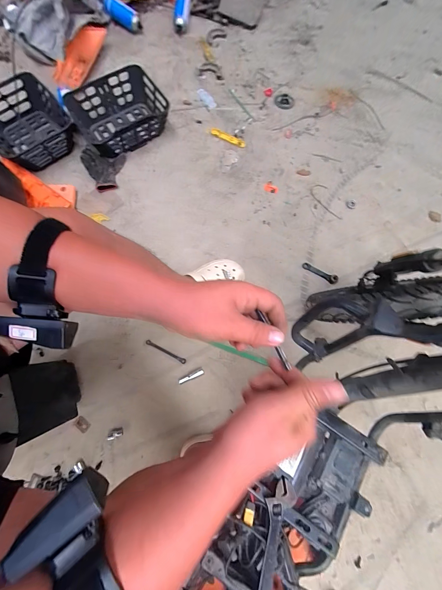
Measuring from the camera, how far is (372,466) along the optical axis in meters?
0.71

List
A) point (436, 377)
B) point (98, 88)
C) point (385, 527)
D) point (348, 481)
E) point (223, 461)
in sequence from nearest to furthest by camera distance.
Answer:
1. point (223, 461)
2. point (436, 377)
3. point (348, 481)
4. point (385, 527)
5. point (98, 88)

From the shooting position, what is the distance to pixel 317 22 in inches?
49.42

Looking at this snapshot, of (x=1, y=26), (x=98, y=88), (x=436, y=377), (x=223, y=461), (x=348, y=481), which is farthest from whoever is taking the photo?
(x=1, y=26)

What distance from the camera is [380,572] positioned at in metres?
0.64

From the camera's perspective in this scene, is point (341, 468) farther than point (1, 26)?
No

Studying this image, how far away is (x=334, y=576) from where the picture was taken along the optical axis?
63.3cm

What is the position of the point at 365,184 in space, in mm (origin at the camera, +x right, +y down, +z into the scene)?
(559, -428, 954)

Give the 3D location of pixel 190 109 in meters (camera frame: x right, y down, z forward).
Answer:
(-0.122, -0.740, 0.982)

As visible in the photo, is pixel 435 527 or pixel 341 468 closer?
pixel 341 468

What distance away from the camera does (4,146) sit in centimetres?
89.1

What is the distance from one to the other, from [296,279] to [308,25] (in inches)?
55.34

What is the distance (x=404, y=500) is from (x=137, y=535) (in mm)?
857

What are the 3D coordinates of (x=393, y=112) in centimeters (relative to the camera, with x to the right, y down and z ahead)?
(75.1, -79.2, 107.1)

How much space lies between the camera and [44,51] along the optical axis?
3.105ft

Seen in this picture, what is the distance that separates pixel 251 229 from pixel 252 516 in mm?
774

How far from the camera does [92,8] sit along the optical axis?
991mm

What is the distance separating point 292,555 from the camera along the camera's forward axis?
448 mm

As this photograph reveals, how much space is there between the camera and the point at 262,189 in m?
0.93

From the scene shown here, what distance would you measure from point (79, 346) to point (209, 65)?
3.933 feet

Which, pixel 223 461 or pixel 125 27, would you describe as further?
pixel 125 27

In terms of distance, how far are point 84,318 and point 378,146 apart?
1.29 meters

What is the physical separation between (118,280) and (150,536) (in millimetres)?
208
